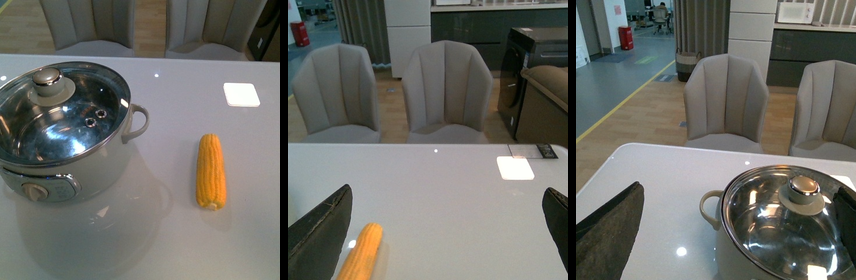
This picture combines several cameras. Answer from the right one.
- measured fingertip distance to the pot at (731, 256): 28.0 centimeters
